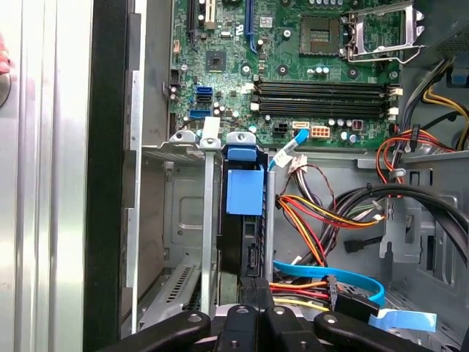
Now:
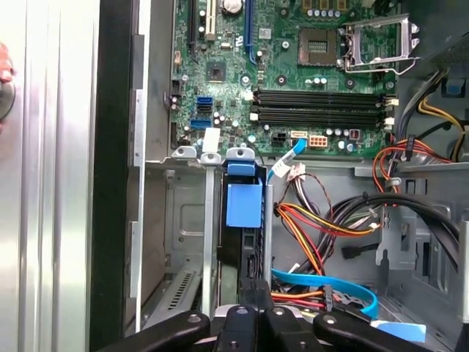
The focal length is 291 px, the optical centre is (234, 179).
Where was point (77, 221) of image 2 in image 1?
[74, 216]
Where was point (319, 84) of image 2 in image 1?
[322, 74]
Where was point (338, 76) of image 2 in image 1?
[341, 66]
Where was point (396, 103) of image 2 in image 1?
[400, 93]
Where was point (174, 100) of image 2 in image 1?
[173, 89]
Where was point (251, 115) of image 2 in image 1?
[252, 105]
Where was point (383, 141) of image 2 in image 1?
[387, 132]
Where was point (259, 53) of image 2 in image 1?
[260, 42]
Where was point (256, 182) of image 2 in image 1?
[258, 169]
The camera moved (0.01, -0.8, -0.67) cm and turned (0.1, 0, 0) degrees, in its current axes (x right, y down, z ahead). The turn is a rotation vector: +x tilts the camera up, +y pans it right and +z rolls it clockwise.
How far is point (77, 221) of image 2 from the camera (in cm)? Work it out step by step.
In image 1: (74, 216)
Lens distortion: small
With the camera's turn undone = (74, 216) rotated by (-0.1, 0, 0) degrees = (74, 217)
Shift in y = 217 − 221 = -4 px, too small to triangulate
Depth by eye ≈ 33.7 cm
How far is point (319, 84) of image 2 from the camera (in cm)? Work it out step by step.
In image 1: (322, 74)
Lens distortion: small
With the camera's turn undone = (322, 74) rotated by (-0.1, 0, 0) degrees = (322, 75)
Shift in y = 75 − 84 = -9 px, too small to triangulate
Depth by eye ≈ 31.5 cm
